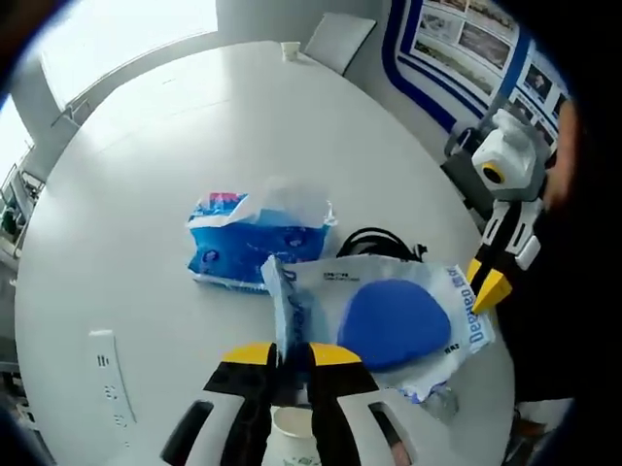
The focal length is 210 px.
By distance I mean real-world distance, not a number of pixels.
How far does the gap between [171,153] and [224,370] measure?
15.25 inches

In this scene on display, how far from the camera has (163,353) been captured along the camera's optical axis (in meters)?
0.18

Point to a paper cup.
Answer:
(292,427)

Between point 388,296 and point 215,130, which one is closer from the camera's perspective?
point 388,296

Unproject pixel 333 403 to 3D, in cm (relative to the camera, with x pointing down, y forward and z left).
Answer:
(5.4, 5.5, -1.1)

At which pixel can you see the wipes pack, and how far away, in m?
(389,311), 0.149 m

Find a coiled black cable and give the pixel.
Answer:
(379, 240)

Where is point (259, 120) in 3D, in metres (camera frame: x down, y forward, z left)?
(-0.237, 0.334, 0.077)

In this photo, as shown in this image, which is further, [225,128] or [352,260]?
[225,128]

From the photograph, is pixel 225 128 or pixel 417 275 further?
pixel 225 128

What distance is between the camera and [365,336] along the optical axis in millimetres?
135

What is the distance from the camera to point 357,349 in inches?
5.06

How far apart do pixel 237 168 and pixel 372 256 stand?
0.23 metres

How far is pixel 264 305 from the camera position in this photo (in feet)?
0.67

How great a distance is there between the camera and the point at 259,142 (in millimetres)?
307

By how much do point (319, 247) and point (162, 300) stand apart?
195mm

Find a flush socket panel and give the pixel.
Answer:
(102, 379)

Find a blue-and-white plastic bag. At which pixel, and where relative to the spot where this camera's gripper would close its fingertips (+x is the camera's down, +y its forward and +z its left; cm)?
(253, 243), offset (-5.4, 7.7, 4.4)

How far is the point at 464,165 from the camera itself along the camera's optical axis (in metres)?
0.76

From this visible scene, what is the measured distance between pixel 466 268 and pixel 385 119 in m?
0.33

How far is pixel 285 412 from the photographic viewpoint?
0.518 feet

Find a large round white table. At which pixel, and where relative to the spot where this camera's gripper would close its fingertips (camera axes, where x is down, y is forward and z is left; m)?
(146, 146), offset (-0.276, 0.202, 0.343)

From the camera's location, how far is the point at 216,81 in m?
0.45
